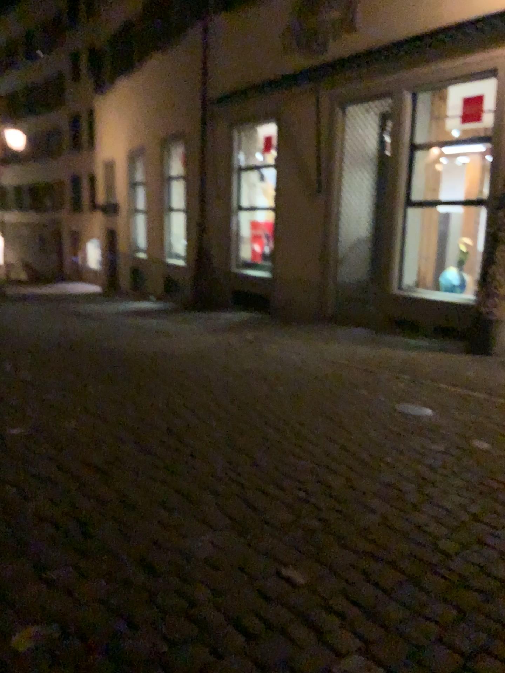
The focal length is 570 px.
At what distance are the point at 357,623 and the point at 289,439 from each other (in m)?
1.97

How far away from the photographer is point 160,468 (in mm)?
3322

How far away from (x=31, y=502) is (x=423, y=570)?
1.89 m

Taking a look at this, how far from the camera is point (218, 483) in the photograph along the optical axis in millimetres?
3168

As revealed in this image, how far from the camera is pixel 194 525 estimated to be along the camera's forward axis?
8.72 feet

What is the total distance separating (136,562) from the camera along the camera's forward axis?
236cm

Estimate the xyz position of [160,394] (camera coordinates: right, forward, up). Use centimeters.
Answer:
(-74, 462, -53)

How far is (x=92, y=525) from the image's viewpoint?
2611 mm

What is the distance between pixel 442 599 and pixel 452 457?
5.77ft

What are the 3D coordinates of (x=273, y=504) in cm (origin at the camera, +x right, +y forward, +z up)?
(11, 294, -91)

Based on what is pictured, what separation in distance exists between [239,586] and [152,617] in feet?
1.23

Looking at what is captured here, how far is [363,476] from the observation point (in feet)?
11.2

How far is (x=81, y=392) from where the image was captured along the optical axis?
179 inches

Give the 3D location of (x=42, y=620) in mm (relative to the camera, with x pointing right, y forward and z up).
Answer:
(-741, 2000, -1032)

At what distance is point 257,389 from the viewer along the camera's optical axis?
4.89m

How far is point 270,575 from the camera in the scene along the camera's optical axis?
2.30 m

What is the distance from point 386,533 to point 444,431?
5.98ft
